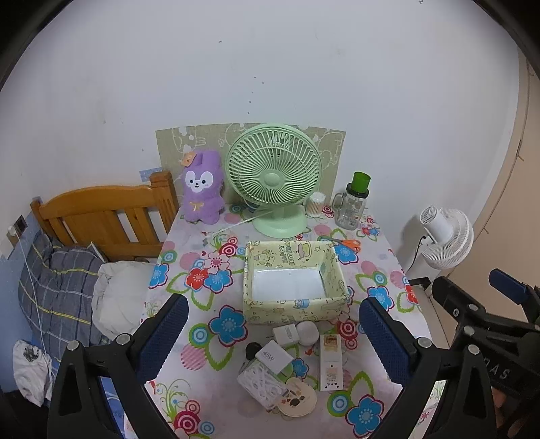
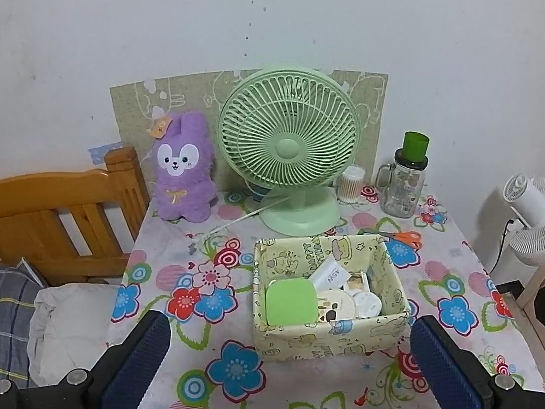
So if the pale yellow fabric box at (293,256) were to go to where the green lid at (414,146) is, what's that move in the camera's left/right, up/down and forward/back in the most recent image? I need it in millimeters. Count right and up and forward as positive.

243, 206, 79

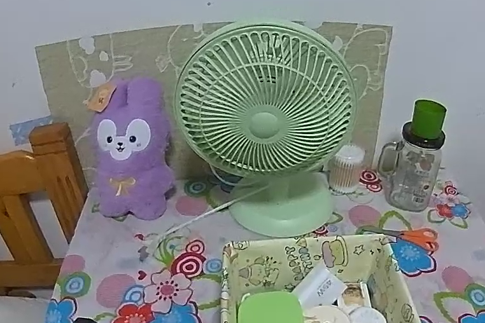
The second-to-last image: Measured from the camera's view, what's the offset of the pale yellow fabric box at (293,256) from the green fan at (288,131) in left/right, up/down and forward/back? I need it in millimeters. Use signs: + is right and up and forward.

9, -182, 55

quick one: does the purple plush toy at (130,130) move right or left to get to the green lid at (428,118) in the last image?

right

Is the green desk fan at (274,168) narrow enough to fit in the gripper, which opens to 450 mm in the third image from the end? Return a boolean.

true

